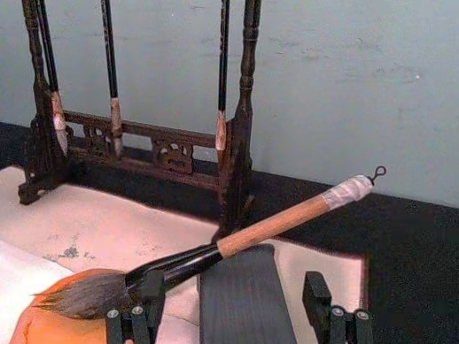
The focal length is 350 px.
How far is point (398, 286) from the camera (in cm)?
30.9
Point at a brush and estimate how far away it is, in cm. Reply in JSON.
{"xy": [89, 297], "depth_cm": 24.6}
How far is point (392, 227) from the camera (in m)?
0.393
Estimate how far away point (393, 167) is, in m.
0.449
